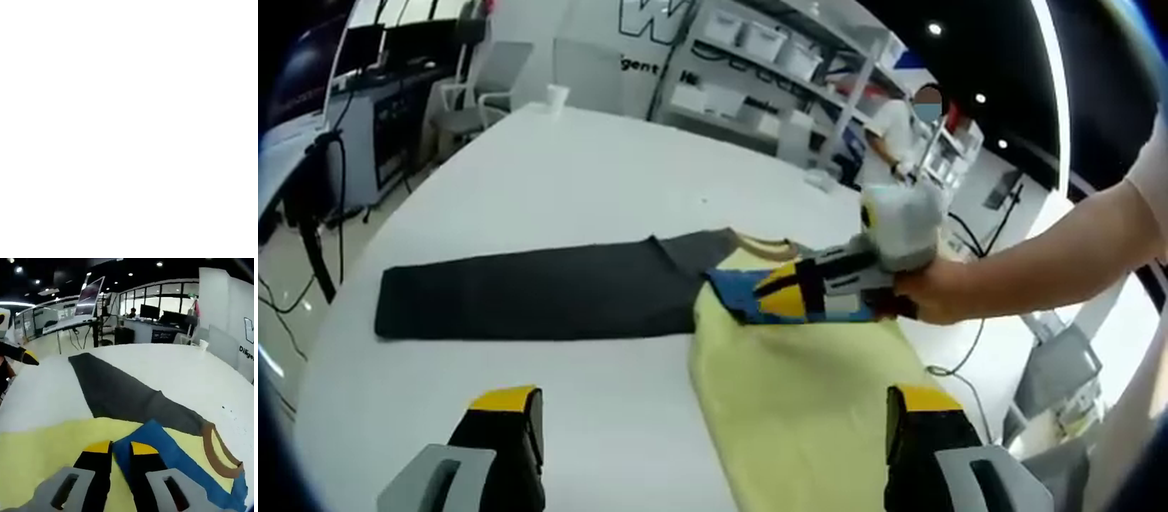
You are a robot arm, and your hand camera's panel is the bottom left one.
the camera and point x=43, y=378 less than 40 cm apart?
yep
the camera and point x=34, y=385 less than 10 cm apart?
nope
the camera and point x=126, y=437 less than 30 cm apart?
yep
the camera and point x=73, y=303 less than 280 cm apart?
nope
